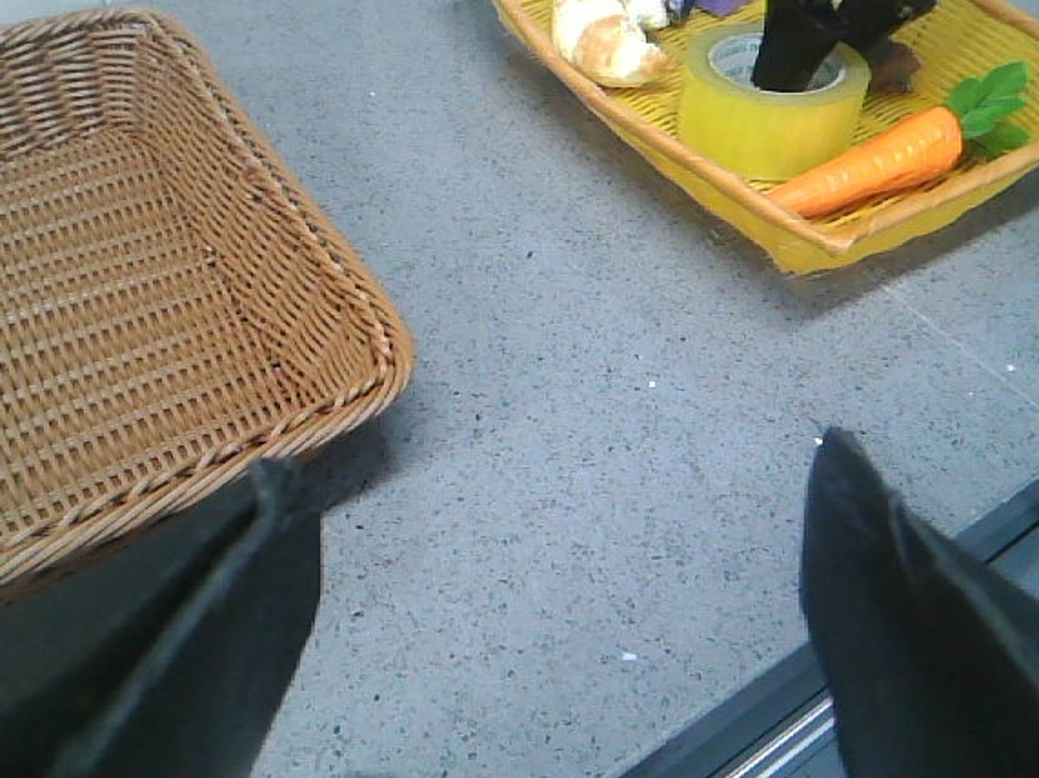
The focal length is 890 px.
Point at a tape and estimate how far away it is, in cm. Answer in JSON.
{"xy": [766, 135], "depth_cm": 50.9}
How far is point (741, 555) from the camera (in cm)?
36.2
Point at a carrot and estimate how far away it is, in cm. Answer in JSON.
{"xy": [923, 144], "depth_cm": 50.6}
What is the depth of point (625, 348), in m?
0.440
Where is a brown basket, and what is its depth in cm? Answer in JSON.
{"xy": [195, 329], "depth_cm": 41.0}
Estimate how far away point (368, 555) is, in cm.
35.1
